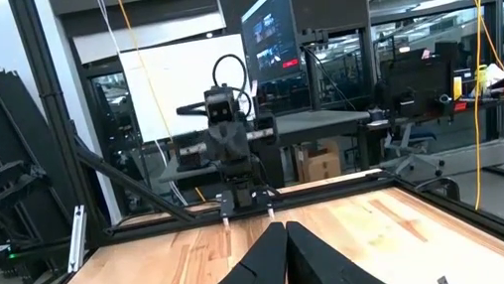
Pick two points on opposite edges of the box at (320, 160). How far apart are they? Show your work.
Real size ≈ 44.8 cm
Edges: (297, 164), (338, 158)
Size in pixels = √((338 - 297)² + (164 - 158)²) = 41 px
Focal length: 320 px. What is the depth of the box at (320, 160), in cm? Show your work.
Distance from the camera = focal length · real size / size in pixels = 320 · 44.8 / 41 = 349.7 cm
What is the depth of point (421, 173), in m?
3.40
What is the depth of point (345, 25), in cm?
343.4
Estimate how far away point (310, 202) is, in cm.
76.6
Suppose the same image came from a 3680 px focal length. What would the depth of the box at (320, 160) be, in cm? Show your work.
Distance from the camera = focal length · real size / size in pixels = 3680 · 44.8 / 41 = 4021.1 cm
